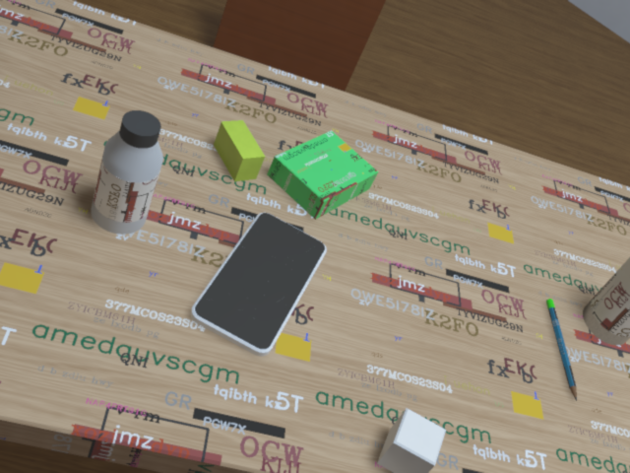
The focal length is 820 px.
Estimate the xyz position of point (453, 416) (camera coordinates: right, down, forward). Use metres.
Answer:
(0.117, 0.152, 0.687)

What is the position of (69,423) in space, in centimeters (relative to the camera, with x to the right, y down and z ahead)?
(-16.9, 12.8, 57.1)

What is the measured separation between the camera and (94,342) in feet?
2.038

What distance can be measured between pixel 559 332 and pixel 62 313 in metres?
0.463

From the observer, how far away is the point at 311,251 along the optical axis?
0.751 metres

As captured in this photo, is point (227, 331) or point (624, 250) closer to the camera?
point (227, 331)

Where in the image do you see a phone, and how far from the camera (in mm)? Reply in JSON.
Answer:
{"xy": [259, 284], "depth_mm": 703}

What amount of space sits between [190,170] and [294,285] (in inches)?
6.25

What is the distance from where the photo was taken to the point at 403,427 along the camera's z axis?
2.027 feet

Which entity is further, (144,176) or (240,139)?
(240,139)

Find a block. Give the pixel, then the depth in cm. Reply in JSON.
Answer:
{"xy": [238, 150], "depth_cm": 77.7}

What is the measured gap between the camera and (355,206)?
0.828 metres

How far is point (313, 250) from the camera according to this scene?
2.470ft

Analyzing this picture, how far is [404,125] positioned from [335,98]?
0.087 metres

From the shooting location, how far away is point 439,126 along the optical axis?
0.981m

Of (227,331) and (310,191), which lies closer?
(227,331)

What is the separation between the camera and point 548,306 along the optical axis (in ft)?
2.682

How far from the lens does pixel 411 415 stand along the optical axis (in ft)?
2.061

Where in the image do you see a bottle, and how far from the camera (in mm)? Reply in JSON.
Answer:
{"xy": [128, 174], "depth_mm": 652}

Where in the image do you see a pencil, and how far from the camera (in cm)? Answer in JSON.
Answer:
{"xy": [562, 347], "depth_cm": 78.1}

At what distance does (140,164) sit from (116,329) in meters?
0.130
